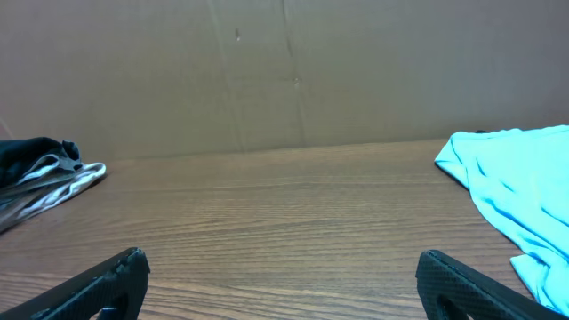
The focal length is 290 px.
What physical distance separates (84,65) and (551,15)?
0.944 m

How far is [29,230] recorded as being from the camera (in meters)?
0.506

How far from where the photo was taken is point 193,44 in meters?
0.609

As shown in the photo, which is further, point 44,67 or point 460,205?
point 44,67

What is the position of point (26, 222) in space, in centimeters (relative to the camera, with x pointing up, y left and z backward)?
(-12.0, 47.9, -53.5)

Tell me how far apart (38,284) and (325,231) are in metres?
0.388

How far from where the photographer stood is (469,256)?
312 millimetres

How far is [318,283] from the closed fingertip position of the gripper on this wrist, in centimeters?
24.4

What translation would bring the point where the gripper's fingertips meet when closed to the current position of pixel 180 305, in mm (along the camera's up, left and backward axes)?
(-126, 111, -220)

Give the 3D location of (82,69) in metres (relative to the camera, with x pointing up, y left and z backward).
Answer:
(0.210, 0.470, -0.673)

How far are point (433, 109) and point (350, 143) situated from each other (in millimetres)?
182

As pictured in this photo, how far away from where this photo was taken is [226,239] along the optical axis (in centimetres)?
40.5

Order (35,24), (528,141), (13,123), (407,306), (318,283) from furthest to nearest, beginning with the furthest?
1. (13,123)
2. (35,24)
3. (528,141)
4. (318,283)
5. (407,306)

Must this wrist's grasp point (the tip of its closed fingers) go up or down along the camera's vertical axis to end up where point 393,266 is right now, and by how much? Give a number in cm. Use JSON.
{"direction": "down", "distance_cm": 8.5}

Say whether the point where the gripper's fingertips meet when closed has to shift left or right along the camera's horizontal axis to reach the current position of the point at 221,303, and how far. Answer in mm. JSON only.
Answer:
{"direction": "left", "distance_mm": 64}

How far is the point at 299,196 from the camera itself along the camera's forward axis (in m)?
0.478

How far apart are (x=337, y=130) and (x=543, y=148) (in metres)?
0.358

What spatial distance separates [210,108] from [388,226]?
1.533 feet

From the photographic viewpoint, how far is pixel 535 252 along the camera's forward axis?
295mm

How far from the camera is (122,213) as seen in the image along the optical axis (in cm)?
51.3

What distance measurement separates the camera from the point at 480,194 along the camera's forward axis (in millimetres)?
397

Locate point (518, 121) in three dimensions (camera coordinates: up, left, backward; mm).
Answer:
(76, -479, -577)

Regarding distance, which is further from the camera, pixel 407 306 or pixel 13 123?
pixel 13 123

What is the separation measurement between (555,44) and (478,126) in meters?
0.179

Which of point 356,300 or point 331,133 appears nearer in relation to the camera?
point 356,300

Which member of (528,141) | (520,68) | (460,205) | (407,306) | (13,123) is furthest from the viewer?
(13,123)

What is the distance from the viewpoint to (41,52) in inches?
26.40
